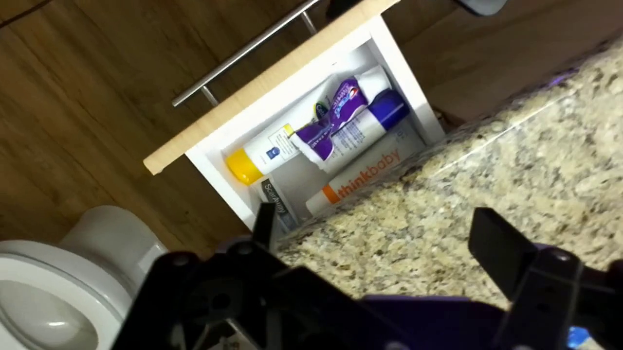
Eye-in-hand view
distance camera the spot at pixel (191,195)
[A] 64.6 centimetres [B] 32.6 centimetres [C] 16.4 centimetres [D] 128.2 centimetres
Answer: D
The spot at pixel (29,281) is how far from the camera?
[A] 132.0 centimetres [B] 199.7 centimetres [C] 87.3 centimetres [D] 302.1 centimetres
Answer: C
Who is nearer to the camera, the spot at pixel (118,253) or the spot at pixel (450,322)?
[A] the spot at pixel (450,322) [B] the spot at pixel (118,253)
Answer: A
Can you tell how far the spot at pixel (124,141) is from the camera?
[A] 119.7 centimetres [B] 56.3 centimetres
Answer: A
